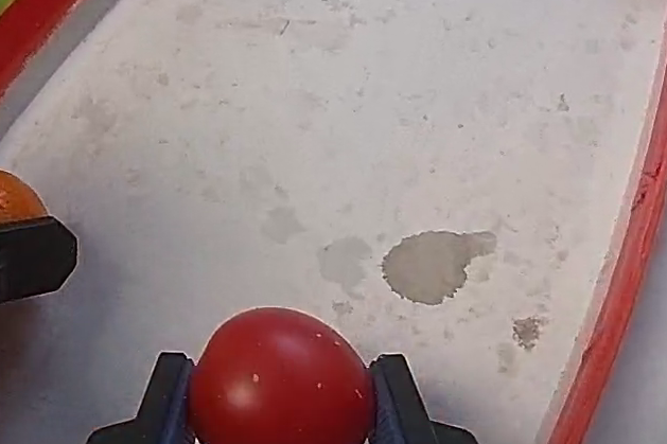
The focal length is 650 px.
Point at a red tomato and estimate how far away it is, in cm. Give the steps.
Position in the image: (280, 395)
Edges: (200, 359), (363, 440)
Apparent size = √((363 − 200)² + (440 − 359)²) = 182 px
True size ≈ 3.1 cm
Distance from the camera = focal length × true size ÷ apparent size = 650 × 3.1 ÷ 182 = 11.1 cm
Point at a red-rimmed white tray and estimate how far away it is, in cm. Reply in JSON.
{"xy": [363, 66], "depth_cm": 19.2}
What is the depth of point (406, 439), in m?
0.092
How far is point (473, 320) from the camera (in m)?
0.144
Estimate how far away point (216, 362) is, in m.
0.108
